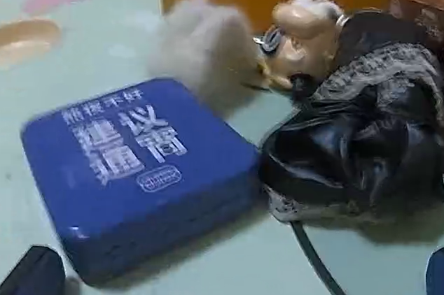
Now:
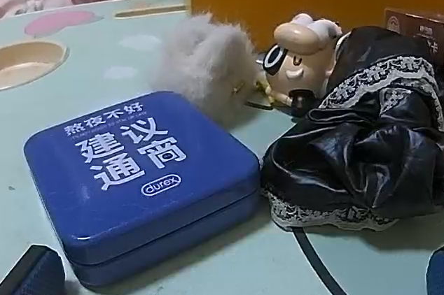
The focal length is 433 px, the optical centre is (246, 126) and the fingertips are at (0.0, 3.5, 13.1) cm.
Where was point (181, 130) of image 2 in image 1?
[180, 121]
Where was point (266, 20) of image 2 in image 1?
out of view
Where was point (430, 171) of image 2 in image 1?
[429, 167]
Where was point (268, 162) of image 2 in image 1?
[265, 154]
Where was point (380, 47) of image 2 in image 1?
[380, 33]
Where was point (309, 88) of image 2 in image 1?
[309, 72]
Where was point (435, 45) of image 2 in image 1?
[438, 31]
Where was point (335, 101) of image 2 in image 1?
[333, 91]
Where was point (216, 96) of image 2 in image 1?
[214, 80]
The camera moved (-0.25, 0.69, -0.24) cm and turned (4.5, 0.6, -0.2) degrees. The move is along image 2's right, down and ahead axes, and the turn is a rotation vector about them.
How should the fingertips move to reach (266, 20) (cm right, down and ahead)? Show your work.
Match in image 1: out of view, so can't triangulate
Estimated depth ≈ 22.9 cm
Right of the camera = (x - centre x) * depth / focal length = (266 - 246) * 22.9 / 433 = 1.1 cm
Down from the camera = (y - centre y) * depth / focal length = (20 - 126) * 22.9 / 433 = -5.6 cm
Offset = (right, down, depth) - fingertips = (1.1, -5.6, 22.9) - (0.0, 3.5, 13.1) = (1.1, -9.1, 9.8) cm
Would the fingertips close on that exact spot? no
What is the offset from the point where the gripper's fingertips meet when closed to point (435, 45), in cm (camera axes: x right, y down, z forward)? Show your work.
Match in image 1: (438, 31)
Lens distortion: too large to triangulate
Estimated depth ≈ 14.9 cm
Right of the camera ≈ 7.1 cm
Down from the camera ≈ -3.0 cm
Offset = (right, down, depth) - fingertips = (7.1, -3.0, 14.9) - (0.0, 3.5, 13.1) = (7.1, -6.5, 1.8) cm
Would the fingertips close on that exact spot? no
